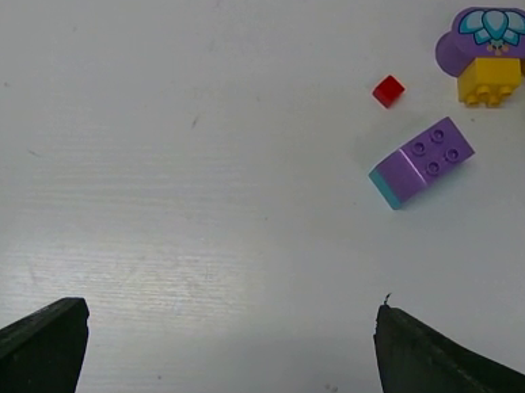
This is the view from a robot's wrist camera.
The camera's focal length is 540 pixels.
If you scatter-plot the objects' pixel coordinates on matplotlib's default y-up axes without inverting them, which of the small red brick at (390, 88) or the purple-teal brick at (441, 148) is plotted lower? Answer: The small red brick
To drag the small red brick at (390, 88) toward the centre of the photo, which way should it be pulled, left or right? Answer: Left
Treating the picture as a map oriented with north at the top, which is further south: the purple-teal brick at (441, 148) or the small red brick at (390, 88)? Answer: The purple-teal brick
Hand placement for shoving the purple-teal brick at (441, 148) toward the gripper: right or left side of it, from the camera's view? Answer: Right
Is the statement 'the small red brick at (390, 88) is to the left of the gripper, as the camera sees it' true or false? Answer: False
